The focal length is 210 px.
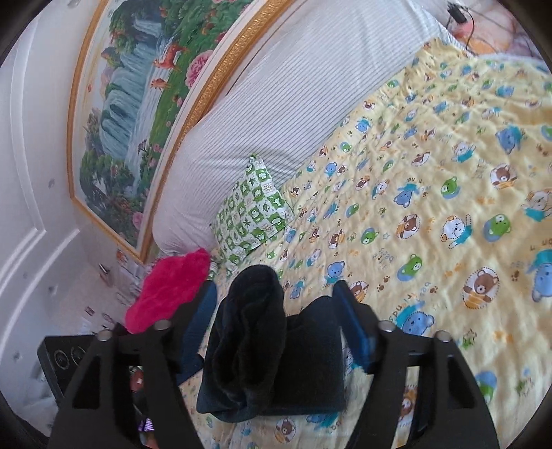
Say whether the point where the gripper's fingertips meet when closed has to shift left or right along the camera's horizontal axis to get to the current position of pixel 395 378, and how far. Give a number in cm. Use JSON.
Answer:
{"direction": "right", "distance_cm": 3.6}

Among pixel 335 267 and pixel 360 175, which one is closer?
pixel 335 267

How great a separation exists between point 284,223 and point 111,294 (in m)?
3.276

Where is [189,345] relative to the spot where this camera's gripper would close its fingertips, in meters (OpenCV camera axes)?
(-0.034, 0.010, -0.059)

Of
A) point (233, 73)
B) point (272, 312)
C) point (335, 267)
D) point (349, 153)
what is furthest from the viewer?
point (233, 73)

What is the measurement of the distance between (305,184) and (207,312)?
483mm

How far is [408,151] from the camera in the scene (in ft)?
0.811

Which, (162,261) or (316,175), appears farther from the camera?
(162,261)

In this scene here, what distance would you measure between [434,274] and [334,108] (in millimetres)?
482

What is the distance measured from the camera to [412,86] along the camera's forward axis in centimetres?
30.7

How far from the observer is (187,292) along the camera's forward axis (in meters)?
0.713

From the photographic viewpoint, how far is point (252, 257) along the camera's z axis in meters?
0.618

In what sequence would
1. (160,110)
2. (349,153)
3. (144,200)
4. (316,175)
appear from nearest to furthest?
(349,153)
(316,175)
(160,110)
(144,200)

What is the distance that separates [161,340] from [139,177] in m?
1.258

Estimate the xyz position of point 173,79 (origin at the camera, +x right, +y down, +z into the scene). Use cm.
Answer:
(-42.0, -62.2, 65.7)

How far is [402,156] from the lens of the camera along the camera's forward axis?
25.5cm

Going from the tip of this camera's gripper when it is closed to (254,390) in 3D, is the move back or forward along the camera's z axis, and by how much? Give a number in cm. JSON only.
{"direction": "back", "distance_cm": 1.9}

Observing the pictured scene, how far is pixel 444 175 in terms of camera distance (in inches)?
6.67

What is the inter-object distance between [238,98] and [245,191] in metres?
0.284

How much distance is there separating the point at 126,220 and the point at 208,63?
125.7cm

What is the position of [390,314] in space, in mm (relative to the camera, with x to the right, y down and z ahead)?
(97, 72, 148)

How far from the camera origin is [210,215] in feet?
2.569

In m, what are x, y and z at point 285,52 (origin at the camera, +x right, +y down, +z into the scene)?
(0.032, -0.480, 0.437)

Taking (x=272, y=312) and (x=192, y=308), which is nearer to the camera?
(x=192, y=308)

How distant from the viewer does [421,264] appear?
15.2cm

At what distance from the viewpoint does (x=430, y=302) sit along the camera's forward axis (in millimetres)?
122

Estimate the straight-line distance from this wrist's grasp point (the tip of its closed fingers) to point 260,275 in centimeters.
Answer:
4.4
